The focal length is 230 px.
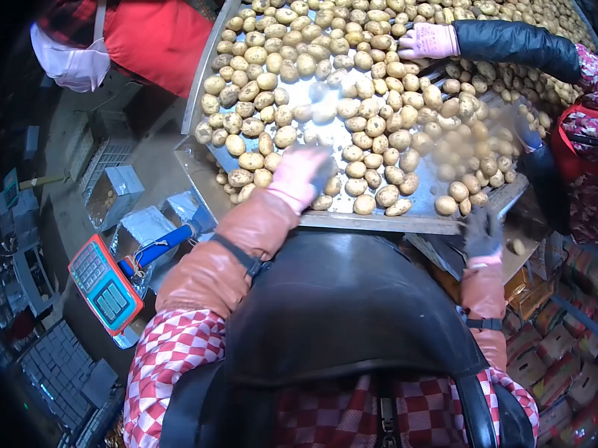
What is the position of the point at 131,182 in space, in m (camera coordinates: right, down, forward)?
(-1.271, -0.303, 1.364)

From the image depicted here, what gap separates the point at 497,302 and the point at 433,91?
1.510 feet

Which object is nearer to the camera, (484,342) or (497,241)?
(484,342)

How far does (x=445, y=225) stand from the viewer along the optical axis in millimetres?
479

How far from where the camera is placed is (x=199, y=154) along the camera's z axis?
0.77m

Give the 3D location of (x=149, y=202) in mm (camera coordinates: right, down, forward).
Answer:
(-1245, -176, 1601)

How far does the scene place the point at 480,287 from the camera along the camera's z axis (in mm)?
323

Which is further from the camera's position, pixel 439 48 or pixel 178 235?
pixel 178 235

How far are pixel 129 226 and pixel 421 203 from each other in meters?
1.14

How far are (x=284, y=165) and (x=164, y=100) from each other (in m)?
1.66

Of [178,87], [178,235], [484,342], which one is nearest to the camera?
[484,342]

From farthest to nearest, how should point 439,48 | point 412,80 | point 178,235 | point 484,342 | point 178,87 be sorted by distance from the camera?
point 178,235
point 178,87
point 412,80
point 439,48
point 484,342

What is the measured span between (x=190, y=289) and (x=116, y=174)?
5.206ft

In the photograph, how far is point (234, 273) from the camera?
338mm

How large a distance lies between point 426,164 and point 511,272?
51.0cm

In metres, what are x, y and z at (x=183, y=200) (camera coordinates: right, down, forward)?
(-0.647, -0.129, 1.165)

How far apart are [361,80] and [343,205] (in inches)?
11.92

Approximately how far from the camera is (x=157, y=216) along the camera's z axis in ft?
3.48

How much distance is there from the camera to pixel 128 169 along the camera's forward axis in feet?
4.54

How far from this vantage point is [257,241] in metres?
0.36

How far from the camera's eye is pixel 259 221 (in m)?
0.37

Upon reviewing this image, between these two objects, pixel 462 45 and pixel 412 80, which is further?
pixel 412 80

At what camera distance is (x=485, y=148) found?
41.1 cm
